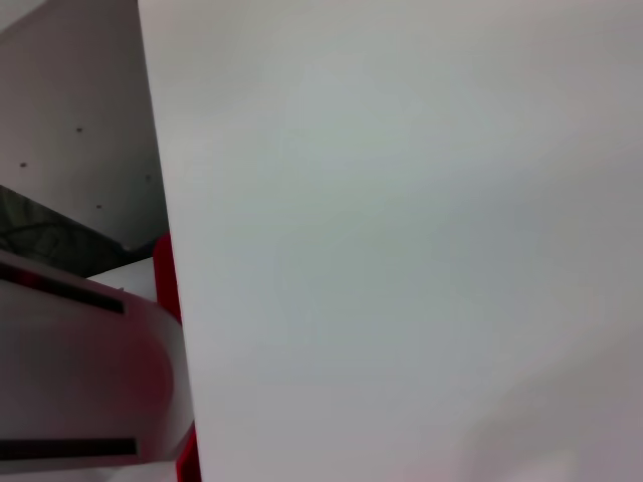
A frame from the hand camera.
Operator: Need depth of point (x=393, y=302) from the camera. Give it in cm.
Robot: About 24.3 centimeters
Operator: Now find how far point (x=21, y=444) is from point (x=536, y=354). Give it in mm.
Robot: About 415 millimeters
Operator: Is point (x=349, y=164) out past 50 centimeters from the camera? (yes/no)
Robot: No
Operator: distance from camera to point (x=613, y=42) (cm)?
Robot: About 24.5 centimeters
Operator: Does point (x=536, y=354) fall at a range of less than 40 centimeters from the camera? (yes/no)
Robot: Yes
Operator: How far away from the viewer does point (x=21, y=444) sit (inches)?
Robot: About 18.6 inches
